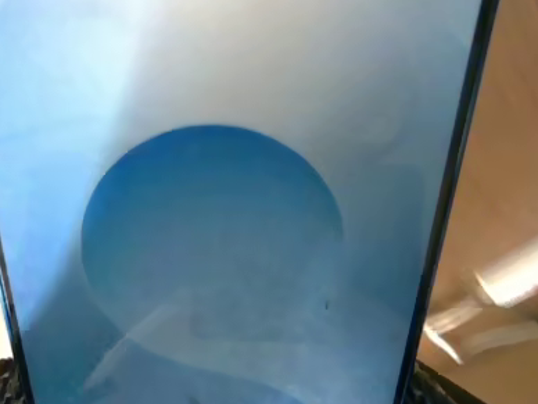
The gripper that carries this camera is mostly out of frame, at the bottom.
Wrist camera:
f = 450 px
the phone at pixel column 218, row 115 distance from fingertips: 2.2 inches
